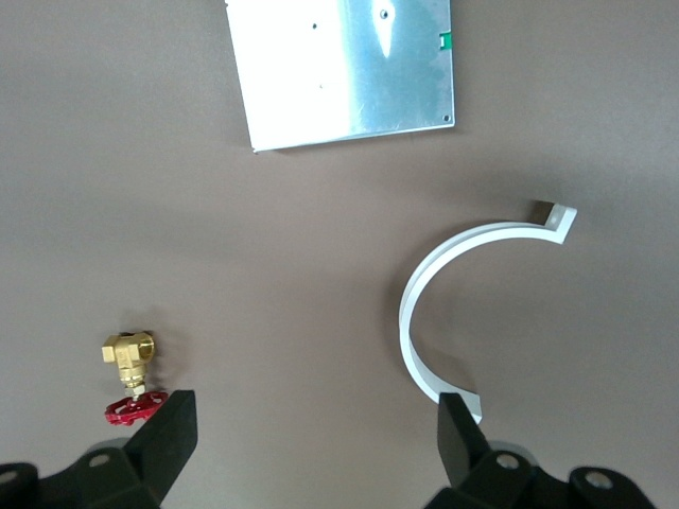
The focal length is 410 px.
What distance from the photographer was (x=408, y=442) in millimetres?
379

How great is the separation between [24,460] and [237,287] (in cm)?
31.8

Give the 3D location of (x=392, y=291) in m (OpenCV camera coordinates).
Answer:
(0.040, 0.026, 0.332)

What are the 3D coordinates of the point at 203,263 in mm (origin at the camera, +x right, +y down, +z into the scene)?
(-115, 4, 338)

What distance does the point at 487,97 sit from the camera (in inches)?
11.02

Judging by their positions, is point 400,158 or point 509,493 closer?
point 509,493

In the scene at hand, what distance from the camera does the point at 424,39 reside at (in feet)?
0.79

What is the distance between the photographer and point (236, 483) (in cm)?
41.4

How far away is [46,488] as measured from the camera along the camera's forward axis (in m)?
0.10

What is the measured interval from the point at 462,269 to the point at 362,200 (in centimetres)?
9.5

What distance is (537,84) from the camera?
0.28 meters

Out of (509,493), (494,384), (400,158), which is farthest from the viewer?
(494,384)

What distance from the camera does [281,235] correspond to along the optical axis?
32.5 cm

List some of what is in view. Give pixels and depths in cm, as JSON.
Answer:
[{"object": "brass valve", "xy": [128, 370], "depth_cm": 35.2}, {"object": "silver plate", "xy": [346, 69], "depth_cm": 24.9}]

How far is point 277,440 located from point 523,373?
9.17 inches

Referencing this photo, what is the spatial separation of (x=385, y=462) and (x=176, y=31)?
1.311ft

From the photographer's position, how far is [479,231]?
0.30m

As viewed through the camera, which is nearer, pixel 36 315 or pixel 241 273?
pixel 241 273
